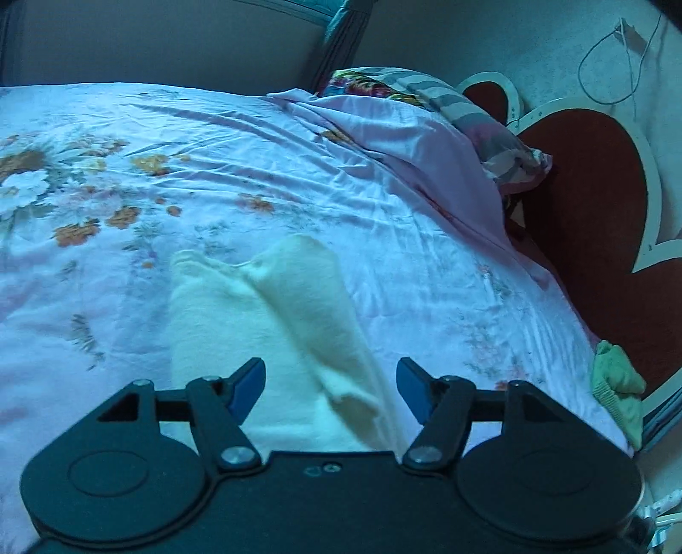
Is the camera more than 41cm away from the pink pillow @ column 405, row 141? Write 1 for yes and 0 for no.
1
Estimate the distance from the camera to the spot at column 387, row 238.
54cm
Quick check: how far is the red heart-shaped headboard @ column 596, row 213 from the spot at column 160, row 272?
112cm
As seen in the photo, which lies farther from the camera: the floral bedsheet @ column 255, row 171 or the red heart-shaped headboard @ column 596, row 213?
the red heart-shaped headboard
Can you tell if the striped floral cloth @ column 426, row 94 is more than 200cm away from the camera? Write 1 for yes and 0 for no.
0
Which of the spot at column 400, row 32 and the spot at column 567, row 310 is the camera farther from?
the spot at column 400, row 32
